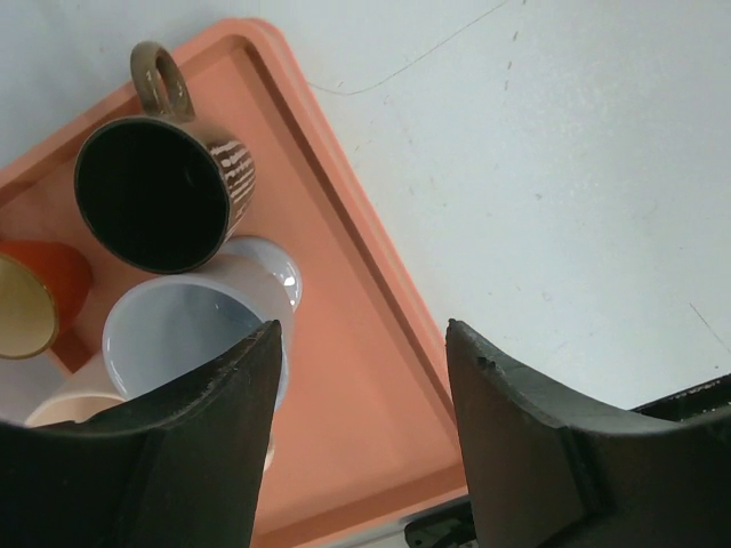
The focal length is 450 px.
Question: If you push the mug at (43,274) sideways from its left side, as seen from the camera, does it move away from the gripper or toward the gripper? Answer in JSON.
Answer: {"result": "toward the gripper"}

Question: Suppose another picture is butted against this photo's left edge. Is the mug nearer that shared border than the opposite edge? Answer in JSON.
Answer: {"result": "yes"}

